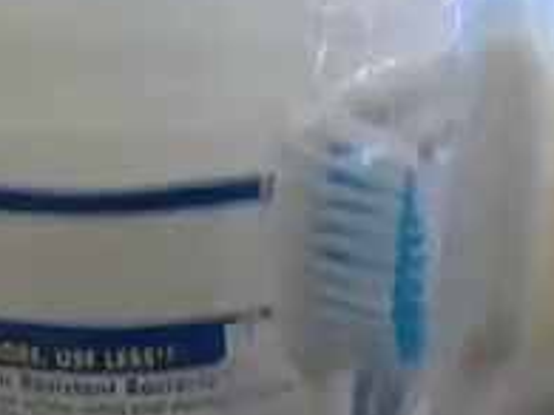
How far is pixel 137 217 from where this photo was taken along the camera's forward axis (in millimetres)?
119

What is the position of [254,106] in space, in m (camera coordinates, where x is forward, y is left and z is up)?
(0.115, 0.002, 0.012)

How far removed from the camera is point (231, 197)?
11.9 centimetres

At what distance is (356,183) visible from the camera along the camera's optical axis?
0.328 feet

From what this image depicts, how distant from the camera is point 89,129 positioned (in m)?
0.116

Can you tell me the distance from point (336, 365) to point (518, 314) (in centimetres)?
2.3

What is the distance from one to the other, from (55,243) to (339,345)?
0.135 ft

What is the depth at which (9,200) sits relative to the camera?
0.121 meters

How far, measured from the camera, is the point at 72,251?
0.400ft

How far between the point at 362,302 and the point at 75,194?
0.040 metres

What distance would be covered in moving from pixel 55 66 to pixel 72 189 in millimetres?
15

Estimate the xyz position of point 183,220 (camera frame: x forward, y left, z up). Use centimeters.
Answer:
(11.9, 1.1, -0.2)

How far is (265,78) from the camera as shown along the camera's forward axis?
114 millimetres

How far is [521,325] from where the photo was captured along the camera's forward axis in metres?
0.092

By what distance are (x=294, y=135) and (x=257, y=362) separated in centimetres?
3.4

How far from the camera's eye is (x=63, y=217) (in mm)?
120

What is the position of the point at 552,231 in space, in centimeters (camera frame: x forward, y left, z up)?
(9.1, -2.8, -0.2)
